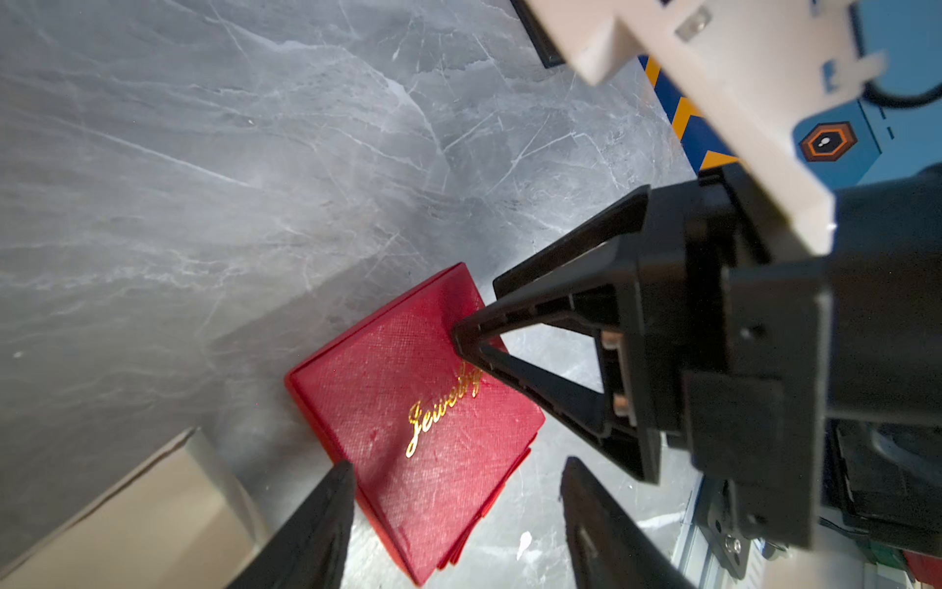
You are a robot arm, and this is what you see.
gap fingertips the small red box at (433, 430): 3.8 cm
